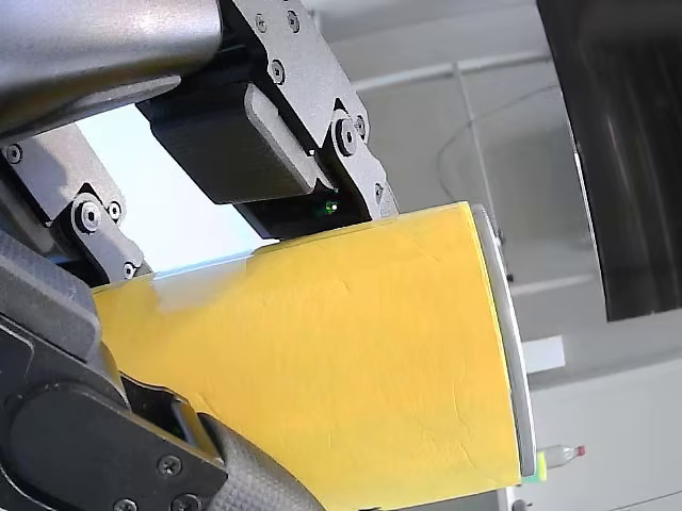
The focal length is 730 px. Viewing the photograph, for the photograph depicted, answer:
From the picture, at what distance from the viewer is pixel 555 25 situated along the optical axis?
7.247 feet

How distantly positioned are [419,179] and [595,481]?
1214 mm

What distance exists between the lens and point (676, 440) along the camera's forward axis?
78.13 inches

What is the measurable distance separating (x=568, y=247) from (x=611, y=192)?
0.274 meters

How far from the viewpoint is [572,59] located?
2.182m

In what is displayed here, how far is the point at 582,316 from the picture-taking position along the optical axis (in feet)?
7.489

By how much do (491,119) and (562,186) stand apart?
0.346 meters

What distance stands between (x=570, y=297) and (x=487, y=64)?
886mm

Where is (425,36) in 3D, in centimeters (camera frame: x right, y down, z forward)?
(49.2, -94.8, 250.2)

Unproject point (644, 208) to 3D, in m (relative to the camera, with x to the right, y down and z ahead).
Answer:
(1.142, -0.272, 2.074)

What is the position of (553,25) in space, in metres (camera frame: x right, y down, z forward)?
(0.914, -0.937, 2.213)

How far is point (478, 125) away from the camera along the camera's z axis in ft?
7.962

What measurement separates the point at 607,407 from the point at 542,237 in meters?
0.633

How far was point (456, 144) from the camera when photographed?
2.450m

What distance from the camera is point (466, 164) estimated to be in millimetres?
2436

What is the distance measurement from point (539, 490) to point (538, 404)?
0.281 meters

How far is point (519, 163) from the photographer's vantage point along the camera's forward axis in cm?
237.5

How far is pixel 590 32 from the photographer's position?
85.16 inches
